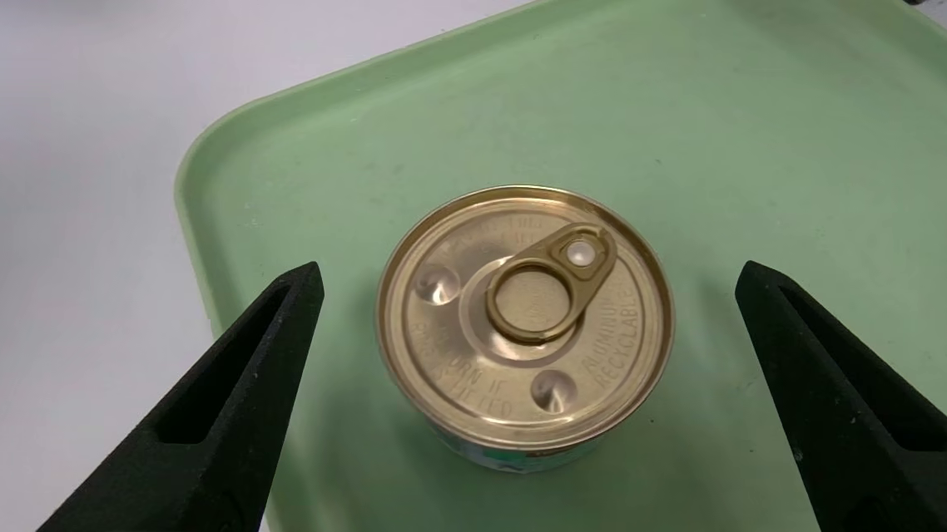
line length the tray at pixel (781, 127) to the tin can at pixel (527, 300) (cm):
13.2
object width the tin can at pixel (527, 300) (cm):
6.5
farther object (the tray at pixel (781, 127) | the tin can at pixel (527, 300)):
tray
